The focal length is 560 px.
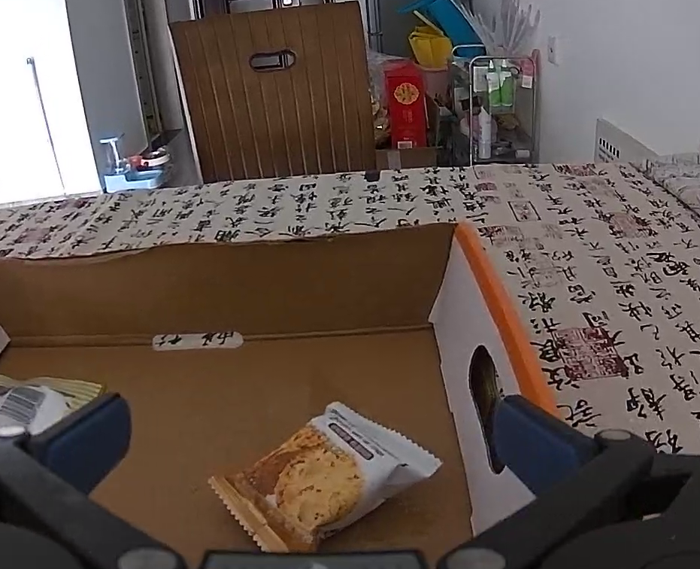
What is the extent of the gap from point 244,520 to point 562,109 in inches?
67.09

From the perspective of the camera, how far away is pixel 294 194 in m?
0.547

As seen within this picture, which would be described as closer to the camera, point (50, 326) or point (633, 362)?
point (633, 362)

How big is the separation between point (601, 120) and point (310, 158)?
2.617ft

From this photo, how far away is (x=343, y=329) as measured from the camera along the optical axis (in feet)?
1.094

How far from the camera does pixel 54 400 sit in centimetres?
27.4

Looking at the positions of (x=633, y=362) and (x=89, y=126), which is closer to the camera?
(x=633, y=362)

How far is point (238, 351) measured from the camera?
327mm

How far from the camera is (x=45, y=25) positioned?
2169mm

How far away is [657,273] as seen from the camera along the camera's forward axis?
1.223 ft

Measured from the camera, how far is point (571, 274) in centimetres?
38.2

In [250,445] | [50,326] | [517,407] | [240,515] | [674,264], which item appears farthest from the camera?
[674,264]

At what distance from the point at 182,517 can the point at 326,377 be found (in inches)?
4.42

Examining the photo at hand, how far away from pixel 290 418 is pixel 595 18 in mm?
1432

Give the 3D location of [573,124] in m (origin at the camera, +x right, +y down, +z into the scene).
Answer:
(0.678, -0.473, 1.545)

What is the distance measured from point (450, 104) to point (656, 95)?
1.043 meters

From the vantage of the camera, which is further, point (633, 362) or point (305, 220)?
point (305, 220)

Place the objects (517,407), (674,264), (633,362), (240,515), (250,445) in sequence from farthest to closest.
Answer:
(674,264) > (633,362) > (250,445) > (240,515) > (517,407)

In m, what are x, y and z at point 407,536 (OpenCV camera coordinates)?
(0.024, 0.102, 0.212)

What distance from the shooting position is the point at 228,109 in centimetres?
103.4

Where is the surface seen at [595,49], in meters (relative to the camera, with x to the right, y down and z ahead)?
(0.671, -0.623, 1.310)

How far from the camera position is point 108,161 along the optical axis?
2671 millimetres

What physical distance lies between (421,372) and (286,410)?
0.076 metres
